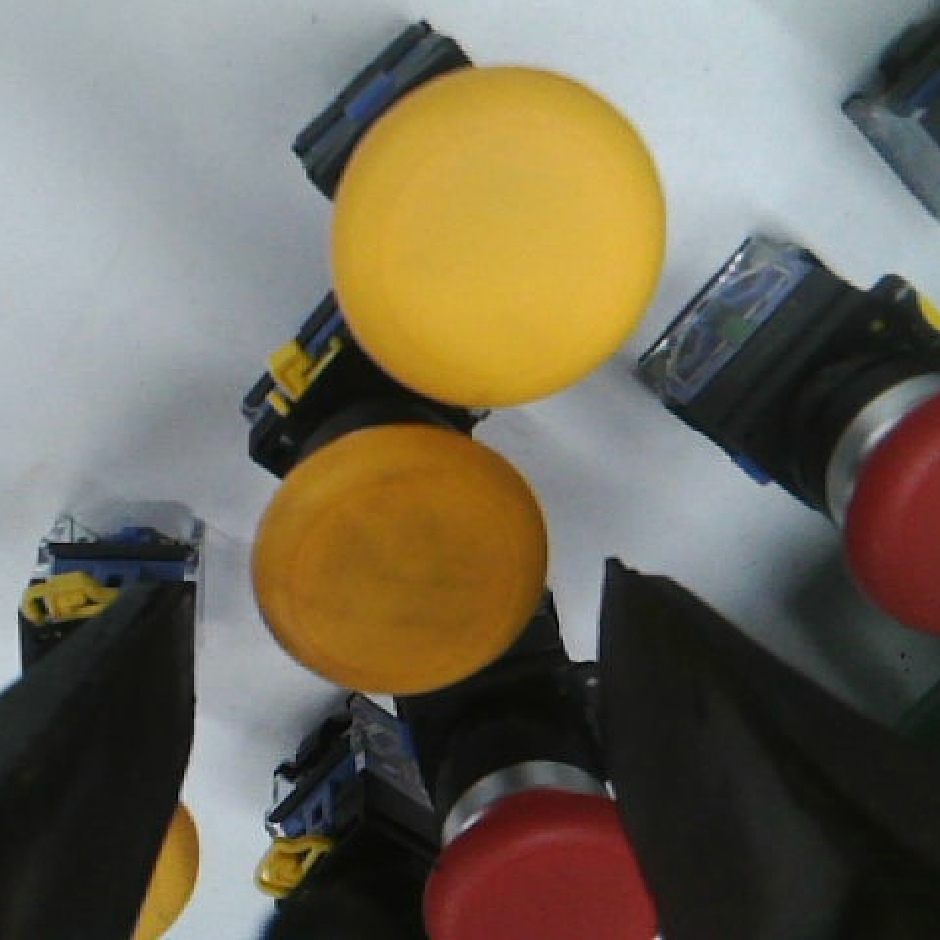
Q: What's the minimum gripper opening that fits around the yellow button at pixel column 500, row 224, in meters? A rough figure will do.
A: 0.04 m
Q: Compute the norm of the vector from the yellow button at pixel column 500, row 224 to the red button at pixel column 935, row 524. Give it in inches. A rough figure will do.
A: 3 in
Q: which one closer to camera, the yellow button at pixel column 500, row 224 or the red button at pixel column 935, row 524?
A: The yellow button
